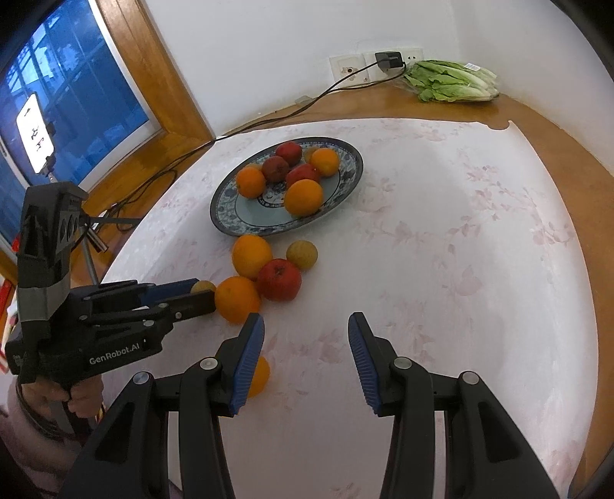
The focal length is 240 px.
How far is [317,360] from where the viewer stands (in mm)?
143

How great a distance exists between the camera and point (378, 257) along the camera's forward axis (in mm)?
177

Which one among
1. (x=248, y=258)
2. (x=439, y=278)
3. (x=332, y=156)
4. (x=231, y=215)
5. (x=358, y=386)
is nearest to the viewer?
(x=358, y=386)

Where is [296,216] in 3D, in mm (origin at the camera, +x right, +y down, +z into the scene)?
(-10, -38, 218)

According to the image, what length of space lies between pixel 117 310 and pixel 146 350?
7.8 centimetres

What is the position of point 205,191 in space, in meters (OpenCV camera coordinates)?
(-0.155, -0.100, 0.326)

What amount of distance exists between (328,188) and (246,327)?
173 millimetres

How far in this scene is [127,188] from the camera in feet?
1.66

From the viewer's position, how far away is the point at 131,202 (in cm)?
46.4

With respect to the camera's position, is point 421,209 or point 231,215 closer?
point 421,209

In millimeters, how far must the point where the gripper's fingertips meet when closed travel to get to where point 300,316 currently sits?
38

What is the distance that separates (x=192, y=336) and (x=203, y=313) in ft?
0.12

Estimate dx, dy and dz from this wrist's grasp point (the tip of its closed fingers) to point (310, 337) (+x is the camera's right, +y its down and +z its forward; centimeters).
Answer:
(0.1, 1.8, 2.5)

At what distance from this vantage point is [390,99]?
378mm

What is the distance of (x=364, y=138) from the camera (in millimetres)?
291

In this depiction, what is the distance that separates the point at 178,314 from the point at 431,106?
48.7cm

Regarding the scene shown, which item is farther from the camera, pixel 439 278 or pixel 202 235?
pixel 202 235

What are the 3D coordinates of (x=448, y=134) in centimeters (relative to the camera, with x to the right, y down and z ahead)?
(19.3, -16.8, 24.9)

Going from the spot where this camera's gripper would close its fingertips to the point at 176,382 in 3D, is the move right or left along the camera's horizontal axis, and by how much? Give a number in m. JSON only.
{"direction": "left", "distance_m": 0.048}

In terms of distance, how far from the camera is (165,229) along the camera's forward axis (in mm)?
298

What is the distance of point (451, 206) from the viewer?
0.594ft

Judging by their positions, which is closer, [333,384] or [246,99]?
[333,384]

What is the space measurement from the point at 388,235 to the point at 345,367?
0.357 ft

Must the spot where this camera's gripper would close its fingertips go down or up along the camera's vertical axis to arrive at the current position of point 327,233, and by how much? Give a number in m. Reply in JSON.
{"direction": "up", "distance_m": 0.058}

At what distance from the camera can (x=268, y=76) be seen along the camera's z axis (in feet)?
1.41

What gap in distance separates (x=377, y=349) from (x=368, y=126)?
0.34m

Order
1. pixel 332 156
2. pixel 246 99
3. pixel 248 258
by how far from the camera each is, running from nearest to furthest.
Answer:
1. pixel 248 258
2. pixel 332 156
3. pixel 246 99
